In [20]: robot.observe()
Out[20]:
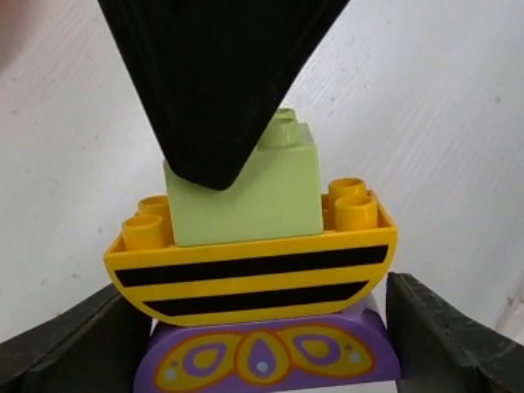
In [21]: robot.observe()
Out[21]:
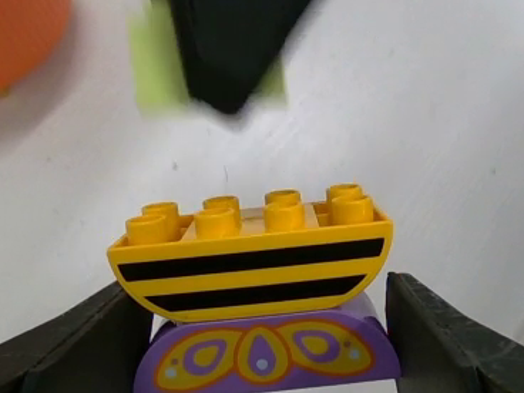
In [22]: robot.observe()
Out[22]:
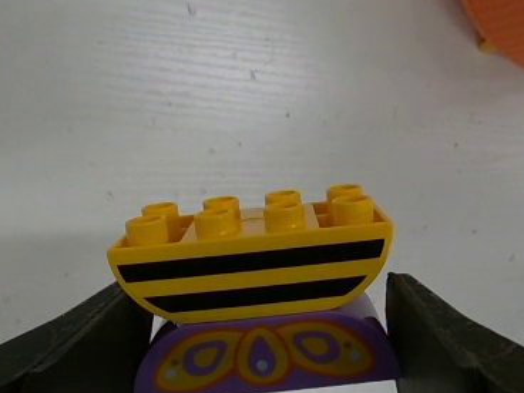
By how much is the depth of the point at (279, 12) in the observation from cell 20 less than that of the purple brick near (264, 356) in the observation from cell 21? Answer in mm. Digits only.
46
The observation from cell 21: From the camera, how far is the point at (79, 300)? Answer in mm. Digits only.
338
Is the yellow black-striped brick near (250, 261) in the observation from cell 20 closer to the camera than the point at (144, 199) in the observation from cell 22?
yep
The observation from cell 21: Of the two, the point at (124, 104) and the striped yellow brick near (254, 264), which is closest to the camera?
striped yellow brick near (254, 264)
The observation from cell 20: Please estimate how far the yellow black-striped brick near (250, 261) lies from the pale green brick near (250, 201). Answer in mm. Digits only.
14
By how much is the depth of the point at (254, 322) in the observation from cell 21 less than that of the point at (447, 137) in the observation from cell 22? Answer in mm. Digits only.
182
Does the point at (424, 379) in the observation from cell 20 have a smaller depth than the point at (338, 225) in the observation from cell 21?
yep
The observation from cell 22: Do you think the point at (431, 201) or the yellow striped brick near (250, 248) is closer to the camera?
yellow striped brick near (250, 248)
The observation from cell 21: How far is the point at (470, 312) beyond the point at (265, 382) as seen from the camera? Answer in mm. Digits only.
200
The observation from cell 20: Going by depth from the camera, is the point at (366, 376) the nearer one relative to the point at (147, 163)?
yep
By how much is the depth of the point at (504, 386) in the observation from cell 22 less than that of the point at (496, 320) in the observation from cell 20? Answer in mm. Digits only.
238
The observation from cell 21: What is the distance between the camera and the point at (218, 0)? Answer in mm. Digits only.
108
